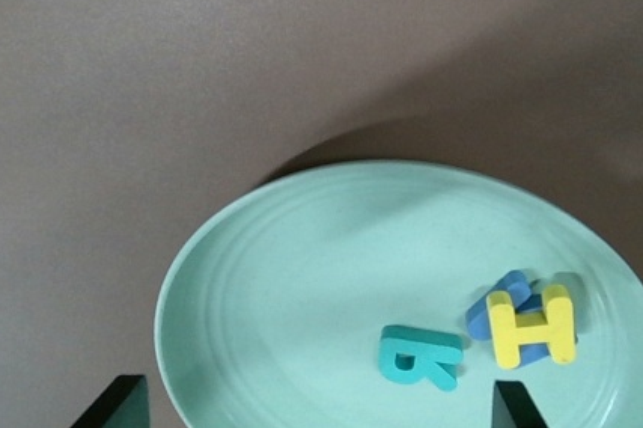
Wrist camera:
- Which side of the yellow letter @ (532, 326) is its near side to the gripper, right or left, as the camera sees it?
= left
- If the teal letter @ (420, 357) were pushed directly toward the centre of the photo, which way would it move in the image, right or left?
= left
- When the teal letter @ (420, 357) is pulled away from the yellow letter @ (532, 326), which side of the teal letter @ (420, 357) goes first, right or left?
= left
